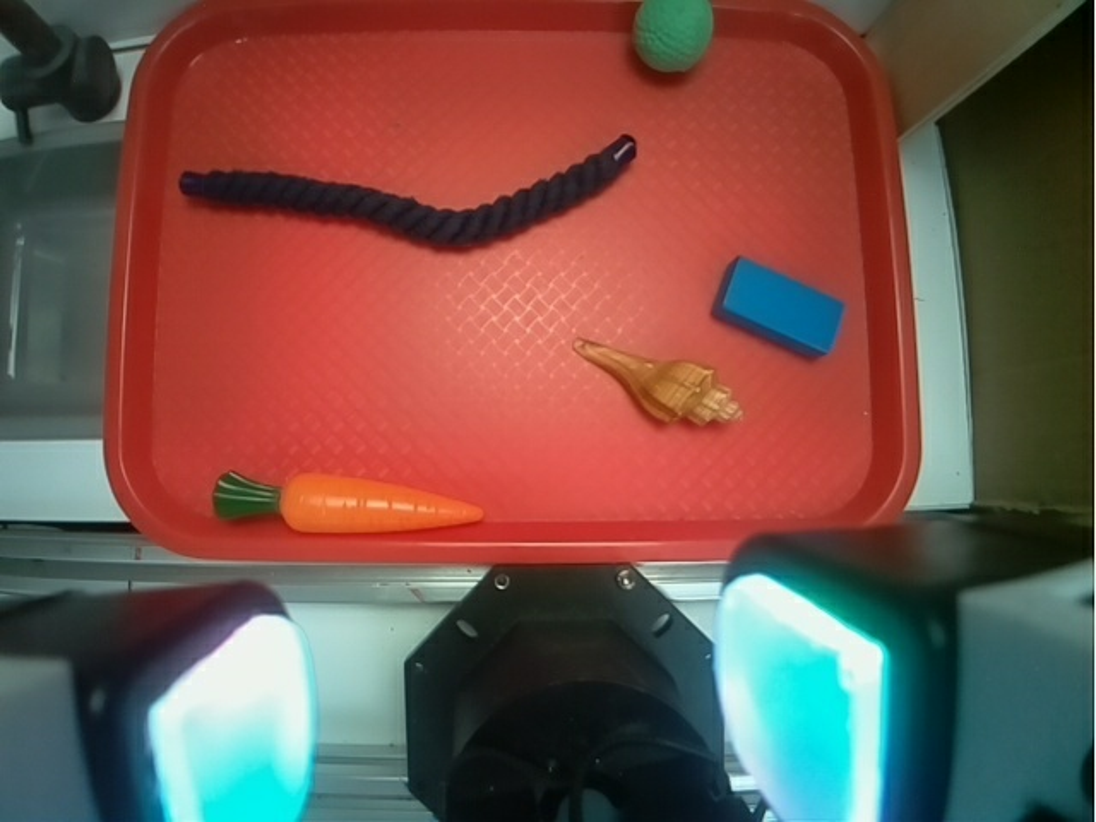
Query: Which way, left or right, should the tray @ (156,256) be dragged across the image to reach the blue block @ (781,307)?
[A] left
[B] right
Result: [B]
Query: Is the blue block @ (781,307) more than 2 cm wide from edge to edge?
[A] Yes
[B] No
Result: [A]
